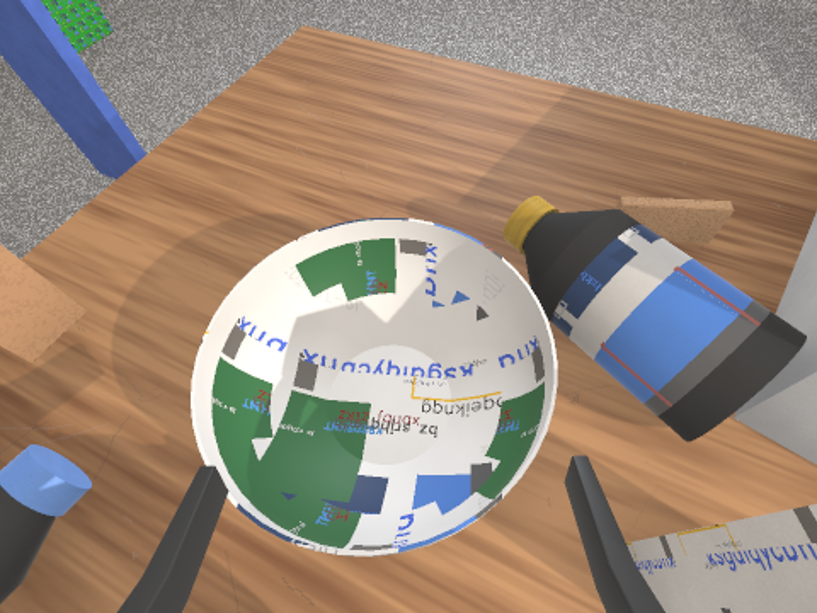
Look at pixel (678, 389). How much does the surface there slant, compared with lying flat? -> 67 degrees
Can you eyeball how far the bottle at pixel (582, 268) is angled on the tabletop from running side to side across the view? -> 52 degrees
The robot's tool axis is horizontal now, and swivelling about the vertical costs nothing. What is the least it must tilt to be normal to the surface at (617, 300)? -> 47 degrees
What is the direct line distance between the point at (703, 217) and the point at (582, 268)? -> 11.4 centimetres
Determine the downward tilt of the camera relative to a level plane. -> 57 degrees
